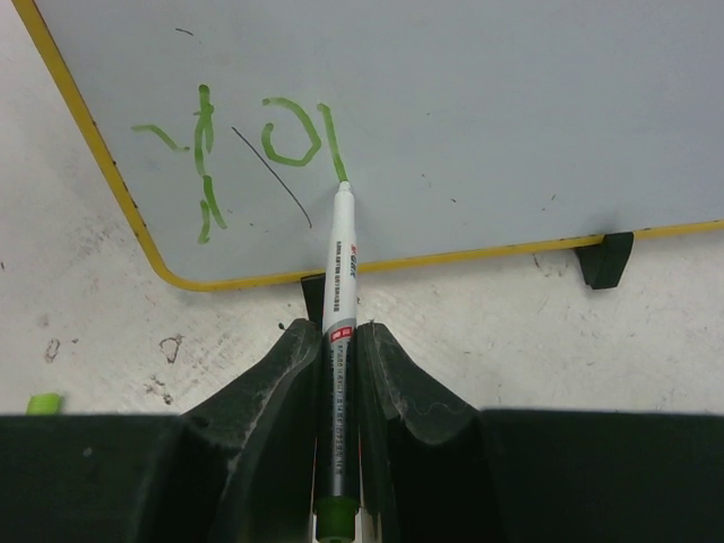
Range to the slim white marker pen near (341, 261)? 160 millimeters
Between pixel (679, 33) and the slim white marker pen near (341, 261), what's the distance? 136 millimeters
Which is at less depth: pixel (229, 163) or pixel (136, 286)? pixel (229, 163)
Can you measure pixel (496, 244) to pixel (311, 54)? 123 millimeters
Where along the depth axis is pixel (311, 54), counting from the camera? 155 millimeters
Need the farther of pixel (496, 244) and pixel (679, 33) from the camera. pixel (496, 244)
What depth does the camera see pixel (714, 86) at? 181 millimeters
